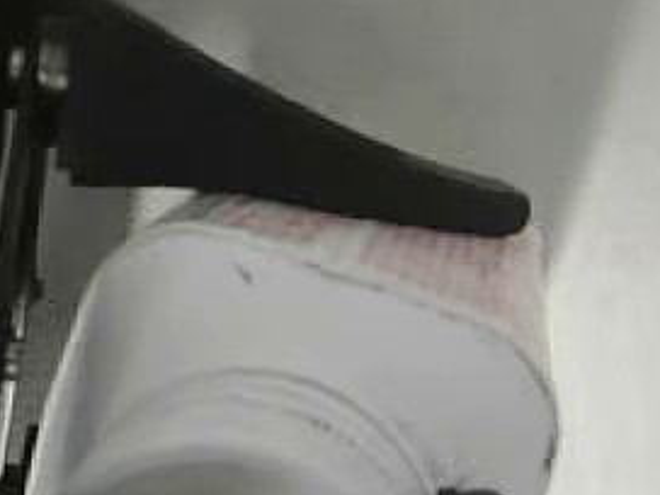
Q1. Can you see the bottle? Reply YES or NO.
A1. YES.

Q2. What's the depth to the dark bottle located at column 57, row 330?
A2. Not in the image.

